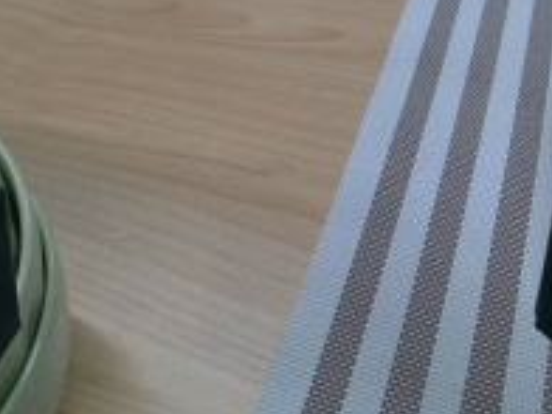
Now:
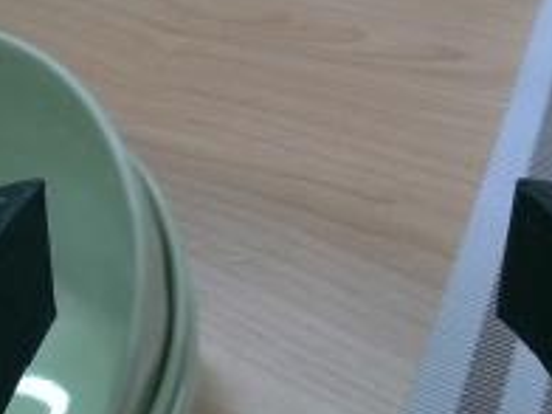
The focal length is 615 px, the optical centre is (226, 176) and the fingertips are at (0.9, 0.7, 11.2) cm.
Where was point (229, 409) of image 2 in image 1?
[110, 374]
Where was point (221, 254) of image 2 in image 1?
[108, 232]
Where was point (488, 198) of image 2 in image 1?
[357, 164]
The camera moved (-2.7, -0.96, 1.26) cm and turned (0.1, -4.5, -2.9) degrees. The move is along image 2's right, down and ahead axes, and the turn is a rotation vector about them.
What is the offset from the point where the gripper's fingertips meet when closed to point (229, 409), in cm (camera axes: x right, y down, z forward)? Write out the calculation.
Same point in image 1: (110, 374)
Lens distortion: small
Without the rotation = (110, 374) rotated by (-0.1, 4.5, 2.9) degrees = (150, 368)
Parallax in x = 150 − 229 = -79 px
Pixels from centre = 150 − 226 = -76 px
Depth = (focal length × move right − pixels from centre × move ahead) ÷ parallax = (615 × (-2.7) − (-76) × 1.26) ÷ (-79) = (-1660.5 − (-95.76)) ÷ (-79) = -1564.74 ÷ (-79) = 19.8 cm
Right of the camera = (x − centre x) × depth ÷ focal length = (229 − 226) × 19.8 ÷ 615 = 0.1 cm
Down from the camera = (y − centre y) × depth ÷ focal length = (409 − 176) × 19.8 ÷ 615 = 7.5 cm
Offset = (right, down, depth) − fingertips = (0.1, 7.5, 19.8) − (0.9, 0.7, 11.2) = (-0.8, 6.8, 8.6) cm
Between the fingers? no
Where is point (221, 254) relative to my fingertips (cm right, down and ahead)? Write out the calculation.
Same point in image 1: (108, 232)
Lens distortion: small
Without the rotation = (108, 232) rotated by (-0.1, 4.5, 2.9) degrees = (155, 228)
Parallax in x = 155 − 221 = -66 px
Pixels from centre = 155 − 226 = -71 px
Depth = (focal length × move right − pixels from centre × move ahead) ÷ parallax = (615 × (-2.7) − (-71) × 1.26) ÷ (-66) = (-1660.5 − (-89.46)) ÷ (-66) = -1571.04 ÷ (-66) = 23.8 cm
Right of the camera = (x − centre x) × depth ÷ focal length = (221 − 226) × 23.8 ÷ 615 = -0.2 cm
Down from the camera = (y − centre y) × depth ÷ focal length = (254 − 176) × 23.8 ÷ 615 = 3.0 cm
Offset = (right, down, depth) − fingertips = (-0.2, 3.0, 23.8) − (0.9, 0.7, 11.2) = (-1.1, 2.3, 12.6) cm
Between the fingers? no
